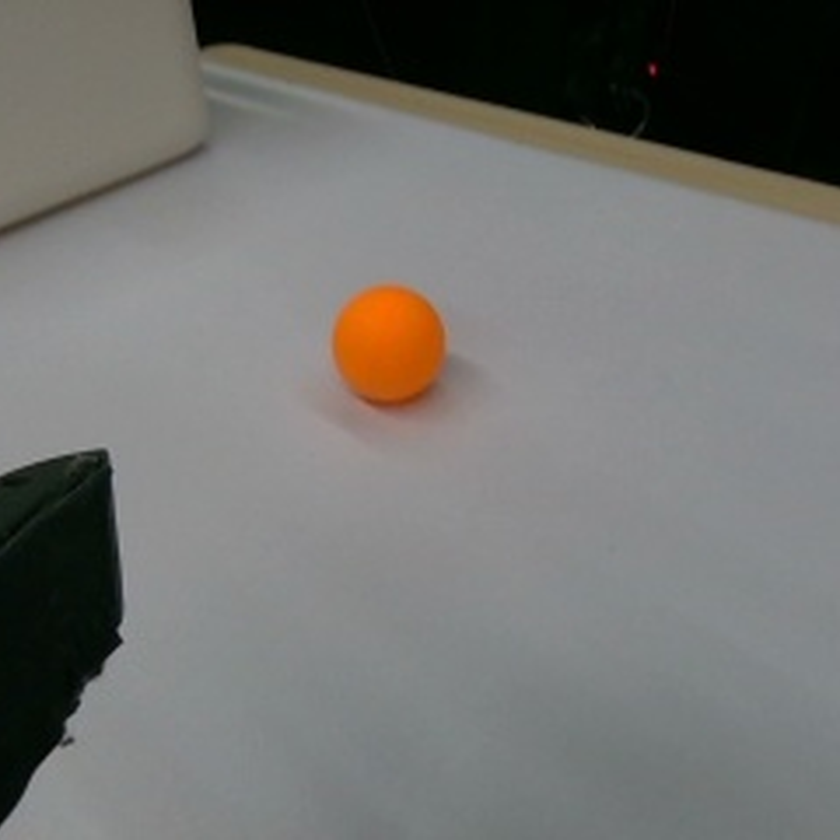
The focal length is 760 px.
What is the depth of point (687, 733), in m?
0.18
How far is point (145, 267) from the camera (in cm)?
35.6
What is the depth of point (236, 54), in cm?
62.1
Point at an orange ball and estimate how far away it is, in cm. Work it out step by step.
Location: (390, 327)
Opposite edges: (388, 285), (388, 400)
Apparent size = 400 - 285 = 115 px
Actual size: about 3.9 cm
Depth = focal length * actual size / apparent size = 760 * 3.9 / 115 = 25.8 cm
